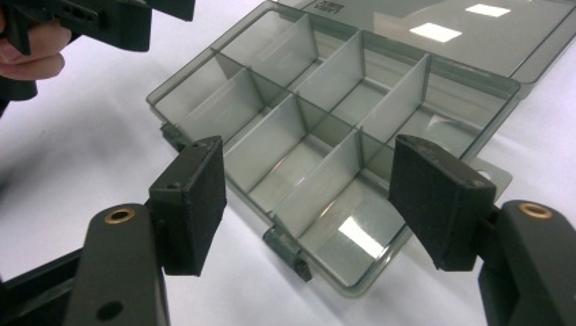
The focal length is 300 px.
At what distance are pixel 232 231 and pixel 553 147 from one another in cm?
19.1

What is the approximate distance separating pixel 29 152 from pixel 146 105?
0.134 meters

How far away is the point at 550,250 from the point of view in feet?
0.180

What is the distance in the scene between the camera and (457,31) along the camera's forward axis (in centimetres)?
22.4

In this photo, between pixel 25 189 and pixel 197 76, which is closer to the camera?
pixel 197 76

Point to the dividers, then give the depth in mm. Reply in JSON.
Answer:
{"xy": [299, 136], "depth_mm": 205}

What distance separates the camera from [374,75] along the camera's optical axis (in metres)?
0.219

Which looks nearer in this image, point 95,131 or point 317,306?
point 317,306

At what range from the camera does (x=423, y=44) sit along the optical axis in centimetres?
22.7

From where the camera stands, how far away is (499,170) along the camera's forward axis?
0.424ft

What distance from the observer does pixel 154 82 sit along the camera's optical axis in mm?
303

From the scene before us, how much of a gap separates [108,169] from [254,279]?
17.0cm

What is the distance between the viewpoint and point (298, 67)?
0.241 metres

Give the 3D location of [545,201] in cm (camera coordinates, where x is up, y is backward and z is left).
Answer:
(-2.0, -14.9, -13.1)

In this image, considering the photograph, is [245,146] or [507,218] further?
[245,146]

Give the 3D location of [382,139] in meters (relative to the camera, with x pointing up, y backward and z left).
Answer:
(0.015, -0.182, -0.059)

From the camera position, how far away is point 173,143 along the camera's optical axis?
0.655 feet

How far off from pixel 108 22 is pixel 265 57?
0.103m
